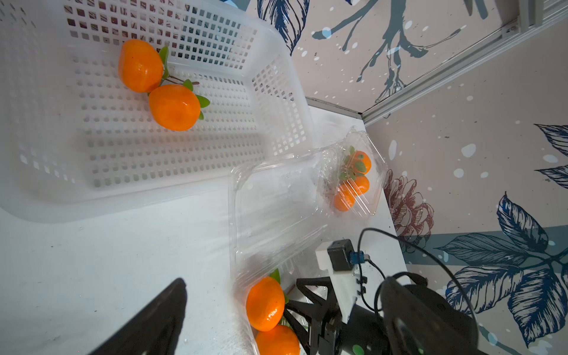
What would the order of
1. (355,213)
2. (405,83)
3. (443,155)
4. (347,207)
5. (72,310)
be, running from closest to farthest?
1. (72,310)
2. (347,207)
3. (355,213)
4. (443,155)
5. (405,83)

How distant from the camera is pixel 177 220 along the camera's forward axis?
28.3cm

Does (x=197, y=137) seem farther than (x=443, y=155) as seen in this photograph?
No

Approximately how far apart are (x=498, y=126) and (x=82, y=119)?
0.826m

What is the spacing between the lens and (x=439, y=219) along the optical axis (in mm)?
598

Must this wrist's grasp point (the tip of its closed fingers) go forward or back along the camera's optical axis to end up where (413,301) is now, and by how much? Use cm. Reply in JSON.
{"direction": "back", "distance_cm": 1.9}

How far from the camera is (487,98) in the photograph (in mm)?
515

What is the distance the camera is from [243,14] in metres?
0.333

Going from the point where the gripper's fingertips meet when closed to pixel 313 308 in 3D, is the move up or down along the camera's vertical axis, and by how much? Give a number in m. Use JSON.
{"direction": "down", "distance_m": 0.129}

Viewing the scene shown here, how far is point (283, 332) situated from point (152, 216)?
234 mm

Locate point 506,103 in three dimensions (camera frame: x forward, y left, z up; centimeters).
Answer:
(48.8, -54.7, 15.9)

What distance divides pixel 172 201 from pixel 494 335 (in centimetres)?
81.8

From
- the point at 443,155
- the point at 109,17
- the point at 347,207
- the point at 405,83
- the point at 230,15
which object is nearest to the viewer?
the point at 109,17

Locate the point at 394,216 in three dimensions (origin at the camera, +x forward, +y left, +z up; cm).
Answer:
(70.8, -39.7, -14.5)

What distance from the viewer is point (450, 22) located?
44.7 centimetres

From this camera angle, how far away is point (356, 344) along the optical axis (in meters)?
0.255

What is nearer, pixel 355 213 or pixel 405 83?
pixel 355 213

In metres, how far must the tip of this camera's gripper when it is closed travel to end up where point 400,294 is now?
0.050

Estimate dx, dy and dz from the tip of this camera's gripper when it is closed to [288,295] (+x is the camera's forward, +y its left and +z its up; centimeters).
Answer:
(25.8, -1.0, -15.2)

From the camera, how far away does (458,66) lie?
555 mm

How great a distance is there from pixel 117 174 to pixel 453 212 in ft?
2.538

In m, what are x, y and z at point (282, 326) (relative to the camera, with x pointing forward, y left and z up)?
(0.287, 0.000, -0.206)

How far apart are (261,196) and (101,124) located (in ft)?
0.814

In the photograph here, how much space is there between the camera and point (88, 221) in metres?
0.229

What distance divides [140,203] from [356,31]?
498 mm

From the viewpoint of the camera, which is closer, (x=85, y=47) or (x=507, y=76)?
(x=85, y=47)

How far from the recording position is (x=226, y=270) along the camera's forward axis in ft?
0.996
